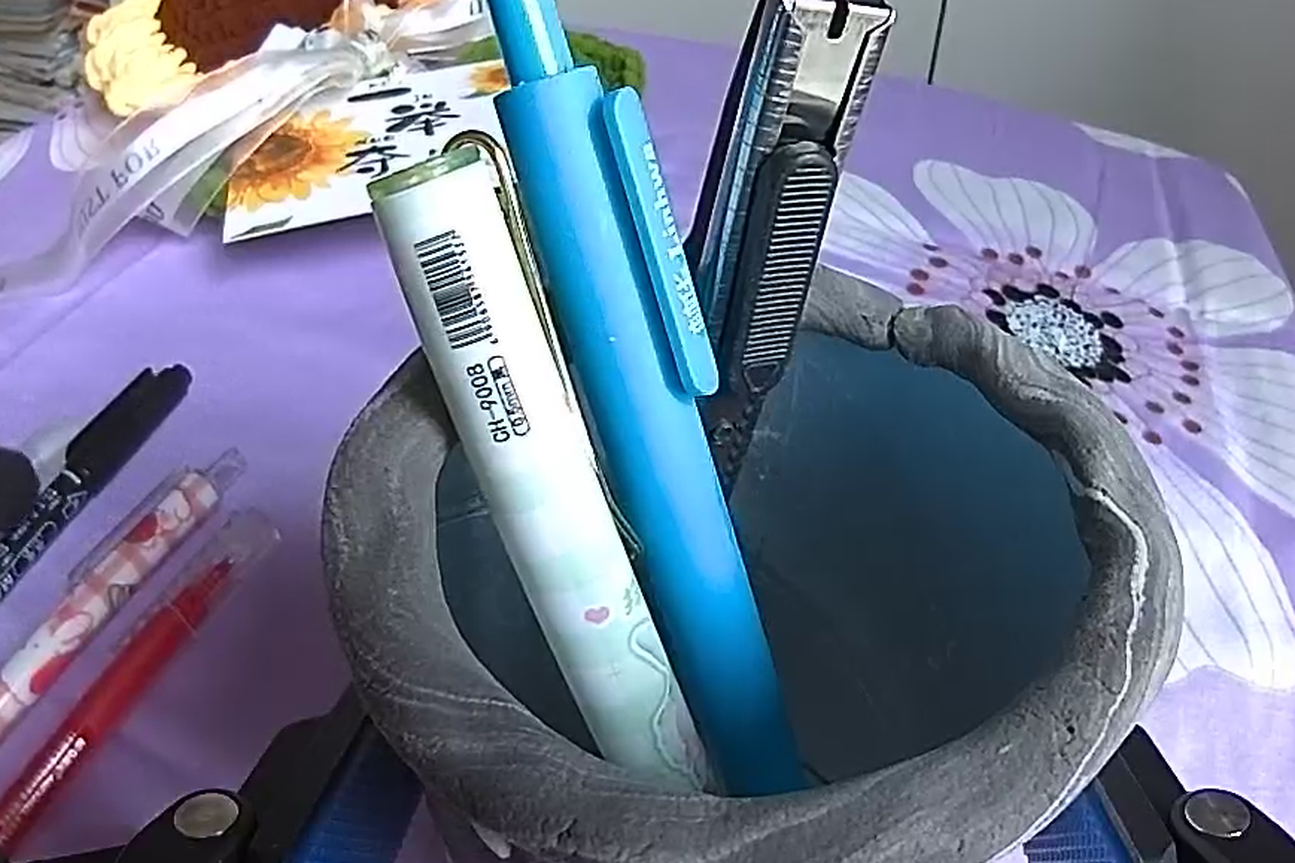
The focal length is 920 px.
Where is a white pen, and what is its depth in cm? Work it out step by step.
Location: (455, 240)
Edge pixels: (484, 495), (594, 457)
Size in the image = √((594 − 484)² + (495 − 457)²) = 116 px
Real size ≈ 1.0 cm
Distance from the camera = focal length × real size / size in the image = 920 × 1.0 / 116 = 7.9 cm
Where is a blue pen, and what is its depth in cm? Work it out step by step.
Location: (578, 139)
Edge pixels: (583, 400), (713, 362)
Size in the image = √((713 − 583)² + (400 − 362)²) = 135 px
Real size ≈ 1.2 cm
Distance from the camera = focal length × real size / size in the image = 920 × 1.2 / 135 = 8.2 cm
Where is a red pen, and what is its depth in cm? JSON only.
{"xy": [248, 537], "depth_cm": 18.3}
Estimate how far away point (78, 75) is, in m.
0.878
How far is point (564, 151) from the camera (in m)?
0.078
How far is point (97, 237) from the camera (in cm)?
24.5
